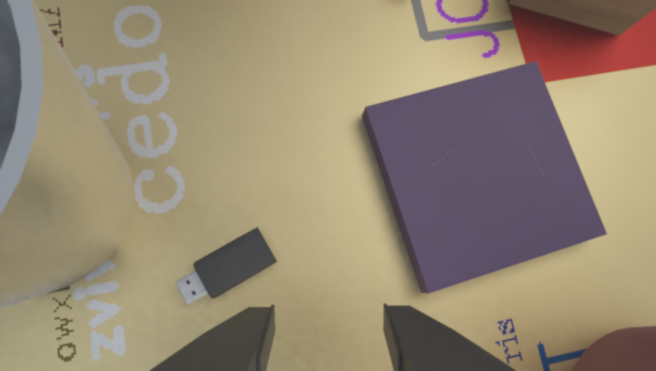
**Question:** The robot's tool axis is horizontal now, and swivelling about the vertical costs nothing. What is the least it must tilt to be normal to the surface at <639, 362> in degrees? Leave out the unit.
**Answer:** 7

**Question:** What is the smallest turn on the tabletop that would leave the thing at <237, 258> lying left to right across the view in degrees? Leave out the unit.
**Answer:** 31

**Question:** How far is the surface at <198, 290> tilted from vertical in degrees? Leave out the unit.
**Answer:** 89

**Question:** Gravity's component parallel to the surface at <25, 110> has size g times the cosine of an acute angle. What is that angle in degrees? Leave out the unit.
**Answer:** 90

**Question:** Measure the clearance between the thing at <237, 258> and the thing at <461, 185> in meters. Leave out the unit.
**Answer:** 0.041

